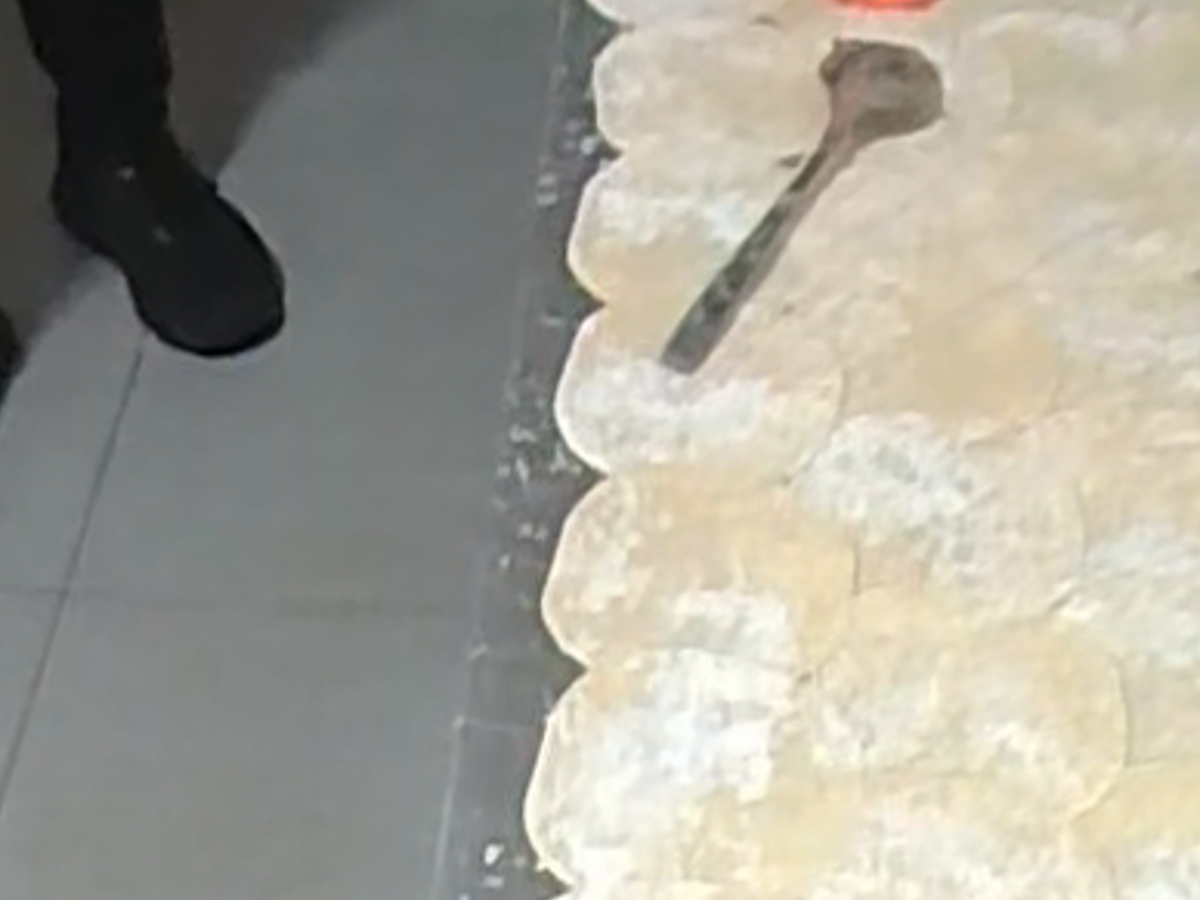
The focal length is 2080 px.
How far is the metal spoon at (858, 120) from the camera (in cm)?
68.0
